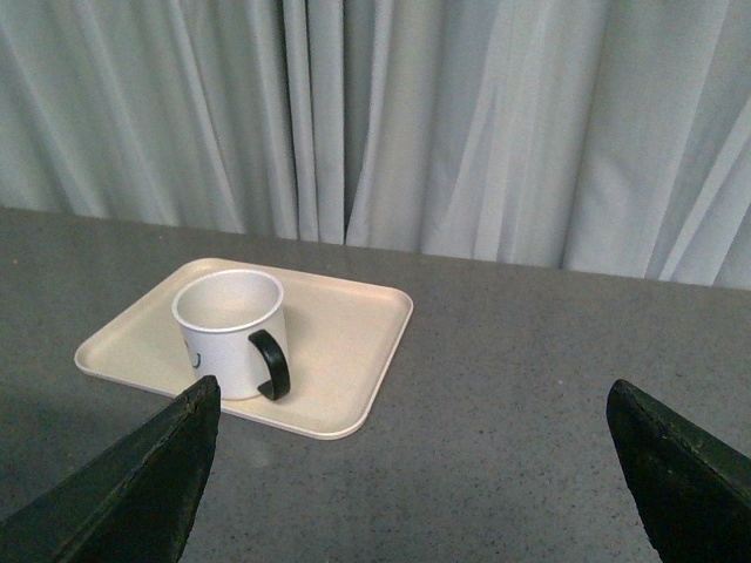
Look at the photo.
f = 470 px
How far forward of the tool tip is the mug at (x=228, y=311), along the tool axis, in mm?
309 mm

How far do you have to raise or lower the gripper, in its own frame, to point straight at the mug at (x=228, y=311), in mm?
181 mm down

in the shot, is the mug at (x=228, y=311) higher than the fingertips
Yes

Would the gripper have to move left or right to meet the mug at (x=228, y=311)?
Left

